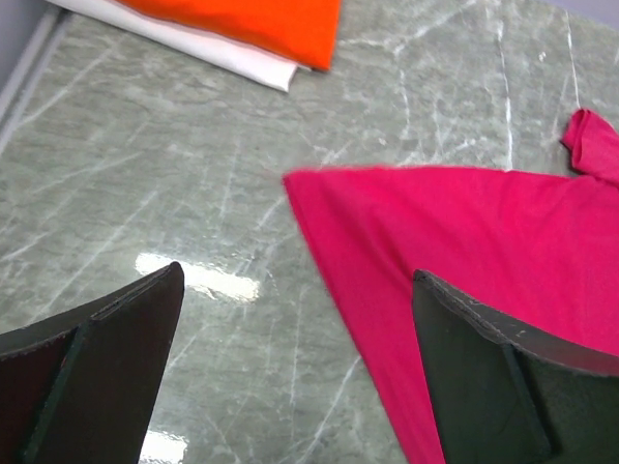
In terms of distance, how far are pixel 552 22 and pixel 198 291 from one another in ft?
1.776

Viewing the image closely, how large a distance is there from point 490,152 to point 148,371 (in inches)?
16.56

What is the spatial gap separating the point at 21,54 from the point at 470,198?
1.519 feet

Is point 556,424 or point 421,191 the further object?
point 421,191

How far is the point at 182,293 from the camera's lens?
0.501ft

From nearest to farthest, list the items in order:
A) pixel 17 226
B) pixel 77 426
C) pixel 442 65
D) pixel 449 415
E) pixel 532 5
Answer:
pixel 77 426
pixel 449 415
pixel 17 226
pixel 442 65
pixel 532 5

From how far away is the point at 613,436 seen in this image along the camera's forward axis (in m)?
0.054

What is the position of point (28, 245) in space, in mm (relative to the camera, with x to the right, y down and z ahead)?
(-228, 11, 327)

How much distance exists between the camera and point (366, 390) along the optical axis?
348 mm

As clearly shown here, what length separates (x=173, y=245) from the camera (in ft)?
1.145

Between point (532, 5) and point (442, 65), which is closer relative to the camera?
point (442, 65)

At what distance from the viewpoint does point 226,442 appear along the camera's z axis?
31.7 cm

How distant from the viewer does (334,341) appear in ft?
1.159

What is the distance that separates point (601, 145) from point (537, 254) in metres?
0.159

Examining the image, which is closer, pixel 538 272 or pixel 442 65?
pixel 538 272

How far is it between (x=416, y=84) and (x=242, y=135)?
202mm

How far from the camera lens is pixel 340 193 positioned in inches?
15.23

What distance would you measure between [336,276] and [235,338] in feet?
0.339

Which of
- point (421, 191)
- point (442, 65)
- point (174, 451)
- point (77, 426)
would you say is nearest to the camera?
point (77, 426)

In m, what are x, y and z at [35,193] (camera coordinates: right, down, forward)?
(-0.230, -0.033, 0.339)

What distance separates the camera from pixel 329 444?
331mm

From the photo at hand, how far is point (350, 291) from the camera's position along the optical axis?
0.365m

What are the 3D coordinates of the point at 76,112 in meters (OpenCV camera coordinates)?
(-0.211, -0.108, 0.363)
